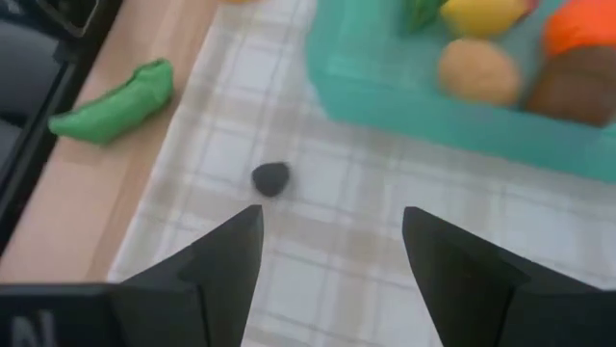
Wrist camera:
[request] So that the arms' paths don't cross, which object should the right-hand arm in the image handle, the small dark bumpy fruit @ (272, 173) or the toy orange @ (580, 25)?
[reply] The toy orange
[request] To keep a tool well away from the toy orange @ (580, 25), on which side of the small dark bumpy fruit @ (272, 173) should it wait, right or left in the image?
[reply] Left
